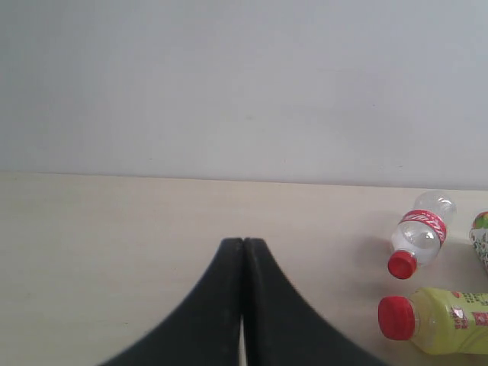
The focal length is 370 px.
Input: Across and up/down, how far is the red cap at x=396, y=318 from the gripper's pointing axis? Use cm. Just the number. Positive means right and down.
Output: [+14.9, +19.8]
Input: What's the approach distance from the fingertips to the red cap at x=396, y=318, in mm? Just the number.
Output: 194
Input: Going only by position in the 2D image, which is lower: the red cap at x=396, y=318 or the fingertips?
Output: the red cap at x=396, y=318
